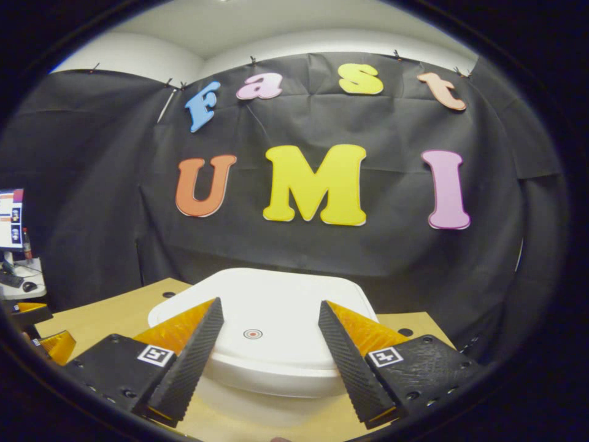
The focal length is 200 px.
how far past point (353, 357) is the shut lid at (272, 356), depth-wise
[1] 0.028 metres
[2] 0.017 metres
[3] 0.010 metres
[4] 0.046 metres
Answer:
1
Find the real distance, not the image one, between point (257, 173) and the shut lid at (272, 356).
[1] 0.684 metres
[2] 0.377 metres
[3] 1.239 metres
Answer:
1
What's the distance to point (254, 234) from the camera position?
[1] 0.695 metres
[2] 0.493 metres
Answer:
1
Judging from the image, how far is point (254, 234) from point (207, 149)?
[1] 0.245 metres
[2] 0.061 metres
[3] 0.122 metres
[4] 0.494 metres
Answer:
4
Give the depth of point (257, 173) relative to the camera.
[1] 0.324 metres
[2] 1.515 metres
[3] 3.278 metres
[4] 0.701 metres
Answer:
4
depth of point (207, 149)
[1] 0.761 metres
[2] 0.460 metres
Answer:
1
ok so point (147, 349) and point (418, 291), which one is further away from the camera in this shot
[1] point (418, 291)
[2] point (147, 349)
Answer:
1
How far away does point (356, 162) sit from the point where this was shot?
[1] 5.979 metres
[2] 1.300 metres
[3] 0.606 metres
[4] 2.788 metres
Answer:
3
